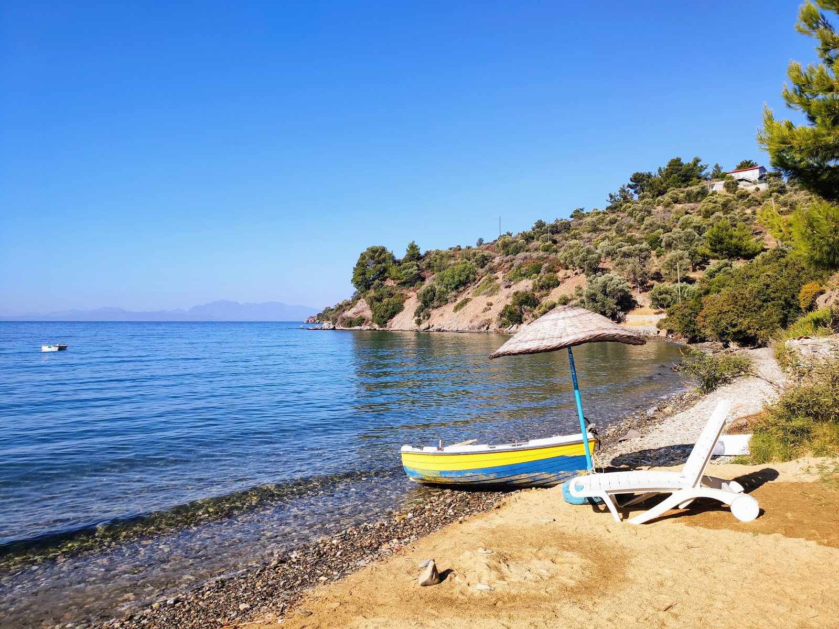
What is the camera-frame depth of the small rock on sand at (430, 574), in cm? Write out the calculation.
Edge pixels: (429, 558), (429, 585)
Physical size parallel to the image plane ~ 33.9 cm
Apparent size = 585 - 558 = 27 px
Focal length ~ 500 px
Depth = focal length * physical size / apparent size = 500 * 33.9 / 27 = 627.8 cm
